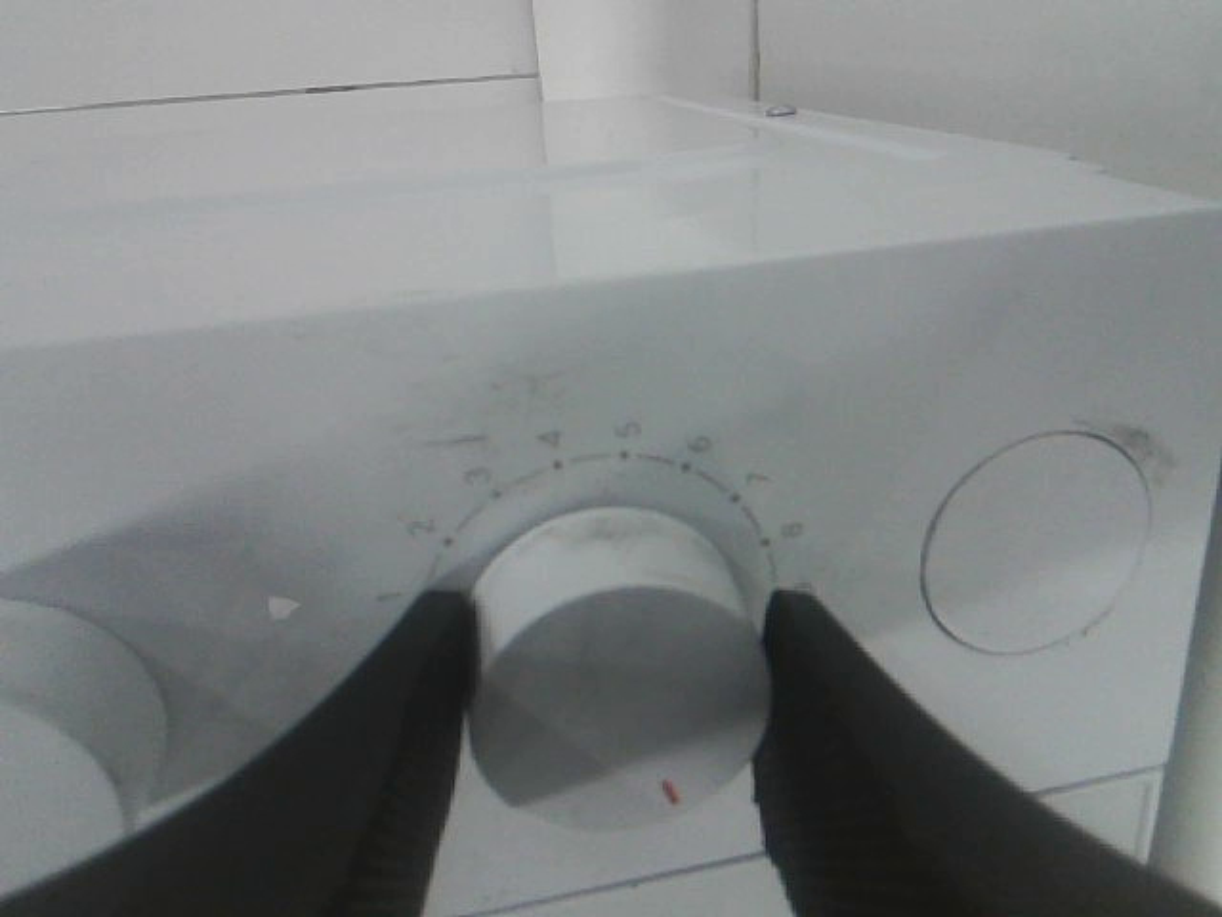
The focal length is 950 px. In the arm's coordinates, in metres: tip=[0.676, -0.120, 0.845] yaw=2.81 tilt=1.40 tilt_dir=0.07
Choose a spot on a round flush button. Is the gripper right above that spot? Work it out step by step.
Round flush button: at (1035, 541)
Where the gripper would land: (904, 624)
Offset right in the picture ≈ -0.005 m, after correcting for the viewing angle (in raw pixels, the point is right of the landing spot)
Offset up in the picture ≈ 0.007 m
Picture right, in the arm's axes = (cos(yaw), sin(yaw)) = (cos(2.81), sin(2.81)) = (-0.946, 0.326)
Picture up, in the arm's axes = (-sin(yaw), cos(yaw)) = (-0.326, -0.946)
Move = offset right × picture right + offset up × picture up = -0.005 × (-0.946, 0.326) + 0.007 × (-0.326, -0.946) = (0.002, -0.008) m
New position = tip + move = (0.676, -0.120) + (0.002, -0.008) = (0.678, -0.128) m
Length of the move = √(0.002² + (-0.008)²) = 0.008 m
Lined up (within 0.02 m)? 0.008 < 0.02, so yes
